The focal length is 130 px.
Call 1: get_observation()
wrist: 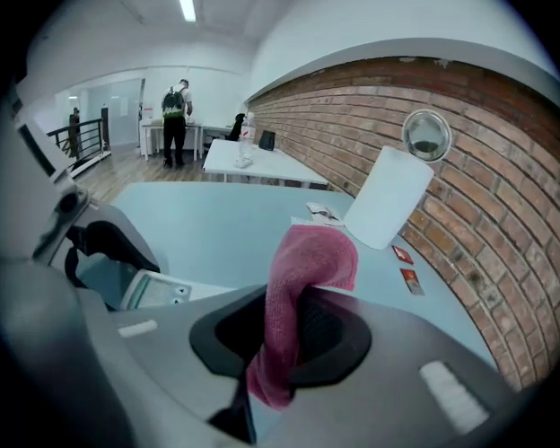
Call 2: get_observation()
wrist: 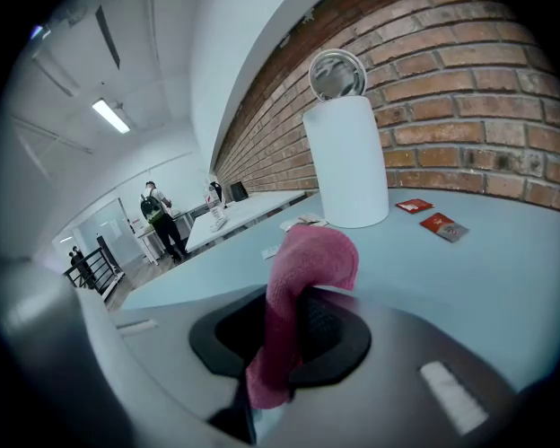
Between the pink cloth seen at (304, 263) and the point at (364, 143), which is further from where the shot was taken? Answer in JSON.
{"estimate": "point at (364, 143)"}
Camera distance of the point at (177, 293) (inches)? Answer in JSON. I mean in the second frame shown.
{"estimate_in": 8.4}
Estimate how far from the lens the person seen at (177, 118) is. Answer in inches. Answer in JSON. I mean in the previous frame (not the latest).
{"estimate_in": 59.7}
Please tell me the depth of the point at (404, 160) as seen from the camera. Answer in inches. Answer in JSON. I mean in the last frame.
{"estimate_in": 10.2}
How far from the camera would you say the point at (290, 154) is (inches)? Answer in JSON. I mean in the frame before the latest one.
{"estimate_in": 40.2}
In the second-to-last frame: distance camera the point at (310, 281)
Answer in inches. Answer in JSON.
{"estimate_in": 3.6}
